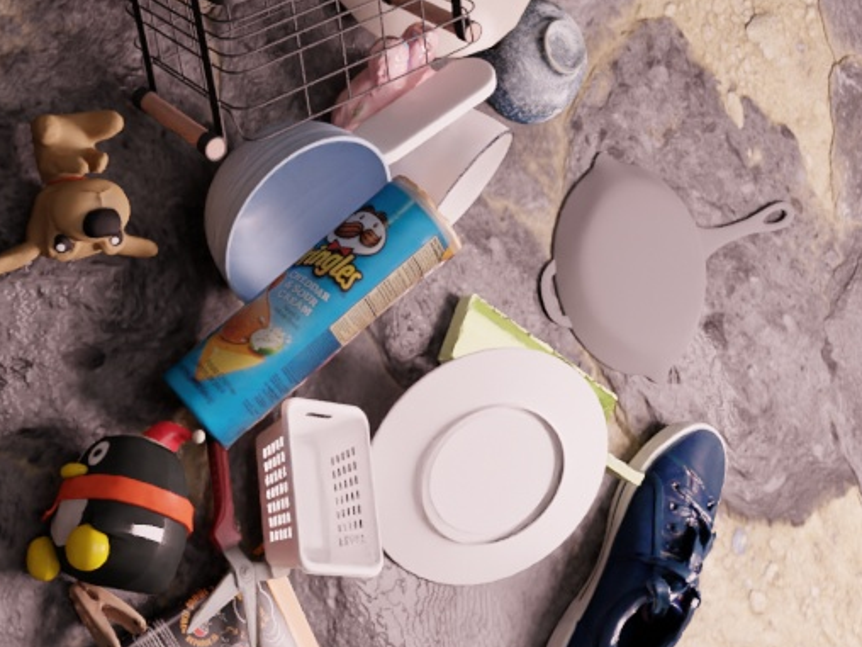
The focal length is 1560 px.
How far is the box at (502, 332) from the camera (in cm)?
130.7
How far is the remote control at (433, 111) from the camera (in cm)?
119.8
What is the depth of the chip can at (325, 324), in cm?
112.8
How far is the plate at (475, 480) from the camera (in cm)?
122.9
